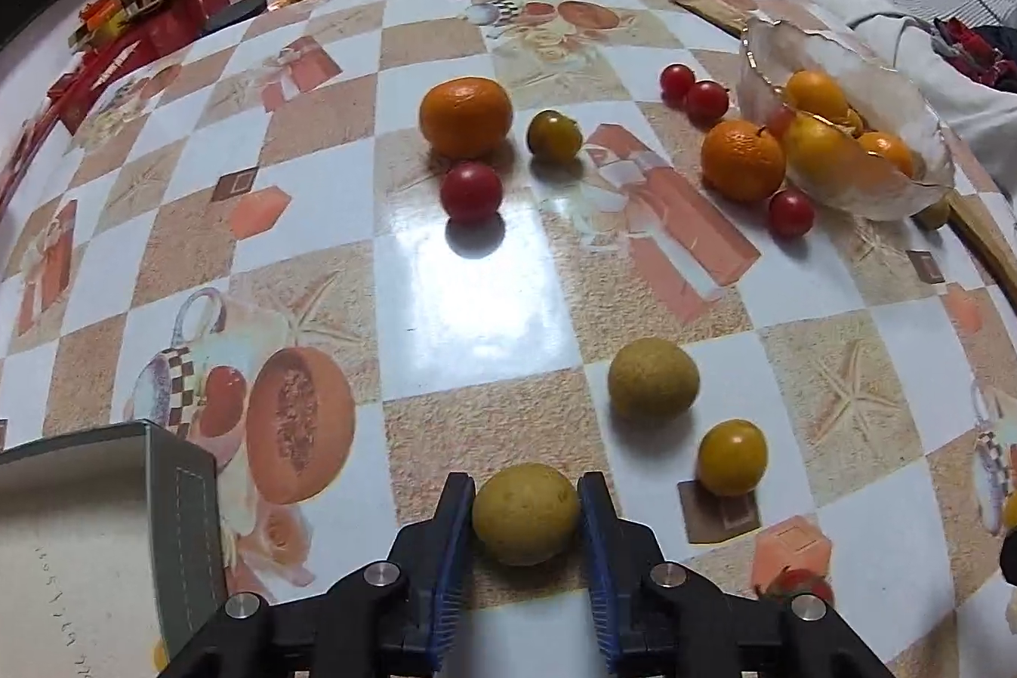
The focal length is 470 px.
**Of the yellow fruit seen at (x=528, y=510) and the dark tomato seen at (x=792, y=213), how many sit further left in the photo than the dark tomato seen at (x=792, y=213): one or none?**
One

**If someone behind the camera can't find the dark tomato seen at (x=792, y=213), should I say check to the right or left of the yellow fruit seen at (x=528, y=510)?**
Right

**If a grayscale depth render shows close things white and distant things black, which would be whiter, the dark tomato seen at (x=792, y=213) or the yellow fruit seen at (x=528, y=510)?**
The yellow fruit

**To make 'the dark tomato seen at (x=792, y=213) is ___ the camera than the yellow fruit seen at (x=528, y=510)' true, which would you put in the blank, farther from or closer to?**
Farther from

